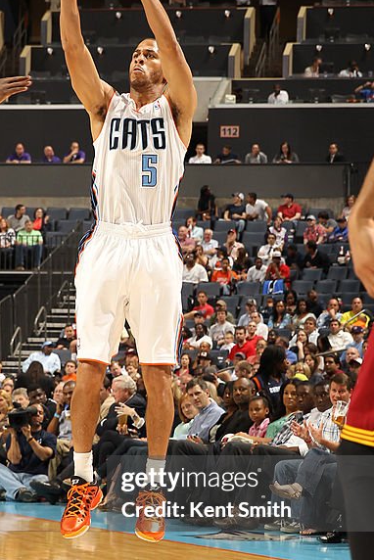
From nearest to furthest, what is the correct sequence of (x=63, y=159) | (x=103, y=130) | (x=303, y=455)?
1. (x=103, y=130)
2. (x=303, y=455)
3. (x=63, y=159)

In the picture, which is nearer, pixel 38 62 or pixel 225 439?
pixel 225 439

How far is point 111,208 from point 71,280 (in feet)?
51.5

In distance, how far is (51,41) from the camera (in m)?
31.3

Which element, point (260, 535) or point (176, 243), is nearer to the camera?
point (176, 243)

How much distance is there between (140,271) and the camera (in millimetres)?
5957

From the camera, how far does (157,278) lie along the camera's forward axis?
5.96 m

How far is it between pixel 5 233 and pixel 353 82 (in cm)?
891

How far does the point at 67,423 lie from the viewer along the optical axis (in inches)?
509

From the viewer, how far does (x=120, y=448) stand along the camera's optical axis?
11583mm

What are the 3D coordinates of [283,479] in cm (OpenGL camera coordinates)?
(78, -162, -992)

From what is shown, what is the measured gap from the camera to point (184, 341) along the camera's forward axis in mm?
16653

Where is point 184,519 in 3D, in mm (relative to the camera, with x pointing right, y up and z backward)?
(-22, -2190, -11152)

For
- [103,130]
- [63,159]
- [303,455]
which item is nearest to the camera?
[103,130]

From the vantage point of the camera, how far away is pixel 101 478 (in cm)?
1180

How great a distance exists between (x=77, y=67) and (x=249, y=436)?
5.26m

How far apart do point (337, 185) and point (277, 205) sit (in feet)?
4.34

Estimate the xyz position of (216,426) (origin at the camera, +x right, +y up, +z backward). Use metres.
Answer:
(0.27, -1.31, -10.97)

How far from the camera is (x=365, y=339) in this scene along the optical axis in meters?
14.1

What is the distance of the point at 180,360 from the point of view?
14.1m

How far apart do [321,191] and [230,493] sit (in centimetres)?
1523

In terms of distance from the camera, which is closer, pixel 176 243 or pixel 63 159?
pixel 176 243

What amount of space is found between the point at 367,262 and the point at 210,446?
314 inches
